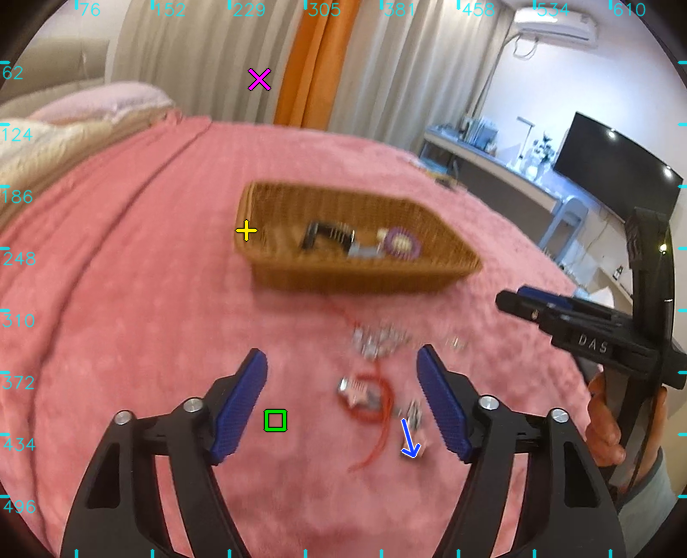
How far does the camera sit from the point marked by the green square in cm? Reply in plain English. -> Looking through the camera, the point marked by the green square is about 16.2 centimetres away.
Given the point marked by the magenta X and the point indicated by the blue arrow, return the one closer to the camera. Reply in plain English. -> In this photo, of the point marked by the magenta X and the point indicated by the blue arrow, the one closer to the camera is the point indicated by the blue arrow.
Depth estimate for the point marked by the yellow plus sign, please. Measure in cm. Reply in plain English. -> The distance from the camera to the point marked by the yellow plus sign comes out to 22.8 centimetres.
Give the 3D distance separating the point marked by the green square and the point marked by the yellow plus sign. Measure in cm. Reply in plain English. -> The point marked by the green square and the point marked by the yellow plus sign are 16.4 centimetres apart.
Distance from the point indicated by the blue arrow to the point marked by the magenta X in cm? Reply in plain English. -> The real-world distance between the point marked by the magenta X and the point indicated by the blue arrow is approximately 202.7 centimetres.
